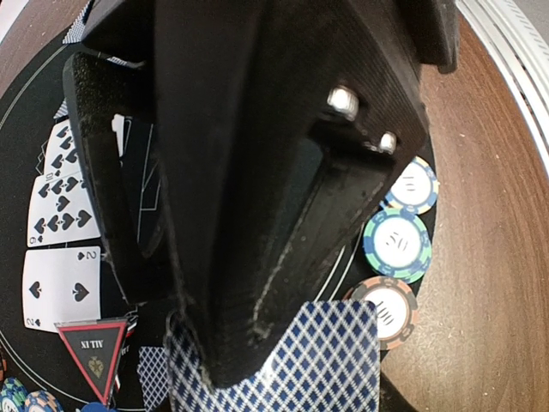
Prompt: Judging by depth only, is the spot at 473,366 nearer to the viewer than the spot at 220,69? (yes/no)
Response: No.

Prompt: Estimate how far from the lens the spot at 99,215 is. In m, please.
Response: 0.069 meters.

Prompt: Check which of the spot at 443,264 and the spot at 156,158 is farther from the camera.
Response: The spot at 156,158.

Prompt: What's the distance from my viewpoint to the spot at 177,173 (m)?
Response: 0.035 meters.

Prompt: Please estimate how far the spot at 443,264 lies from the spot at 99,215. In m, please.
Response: 0.177 meters.

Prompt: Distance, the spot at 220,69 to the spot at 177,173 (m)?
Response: 0.015 meters.

